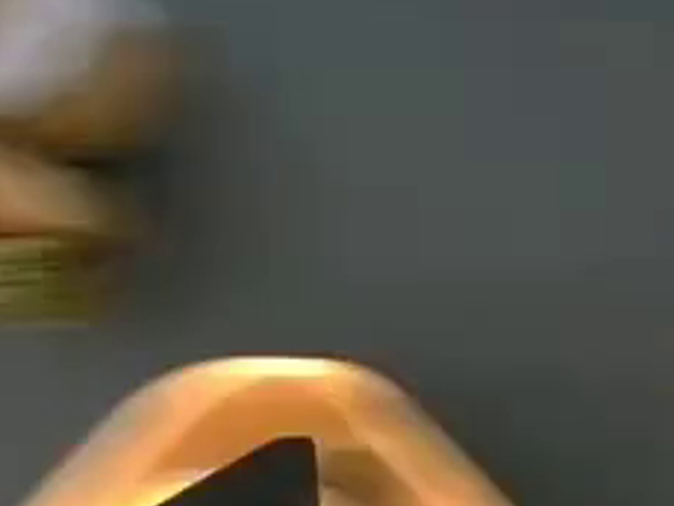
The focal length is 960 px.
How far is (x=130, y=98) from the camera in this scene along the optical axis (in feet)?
1.013

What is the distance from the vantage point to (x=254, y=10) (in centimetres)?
30.6

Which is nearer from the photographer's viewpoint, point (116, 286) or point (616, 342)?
point (616, 342)

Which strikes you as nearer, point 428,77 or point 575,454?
point 575,454

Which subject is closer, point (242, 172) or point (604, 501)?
point (604, 501)

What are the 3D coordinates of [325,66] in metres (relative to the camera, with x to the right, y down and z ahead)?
(-0.002, -0.056, 0.299)

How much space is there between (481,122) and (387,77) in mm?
32

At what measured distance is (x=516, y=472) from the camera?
270mm

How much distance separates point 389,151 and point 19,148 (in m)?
0.105

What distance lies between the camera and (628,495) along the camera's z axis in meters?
0.263

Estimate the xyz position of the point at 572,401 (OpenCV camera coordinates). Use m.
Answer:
(0.069, 0.043, 0.270)

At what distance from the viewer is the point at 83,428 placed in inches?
11.68

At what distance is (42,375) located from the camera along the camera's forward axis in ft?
0.990

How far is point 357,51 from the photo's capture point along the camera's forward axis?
29.8 cm

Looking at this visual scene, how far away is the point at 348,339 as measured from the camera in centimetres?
28.5

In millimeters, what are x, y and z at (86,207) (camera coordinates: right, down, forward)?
(-75, -13, 306)

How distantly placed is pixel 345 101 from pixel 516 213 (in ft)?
0.204

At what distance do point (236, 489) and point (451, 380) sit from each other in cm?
19.4

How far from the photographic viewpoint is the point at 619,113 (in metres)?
0.280

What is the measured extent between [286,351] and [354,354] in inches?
0.80

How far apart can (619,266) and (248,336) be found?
0.112m
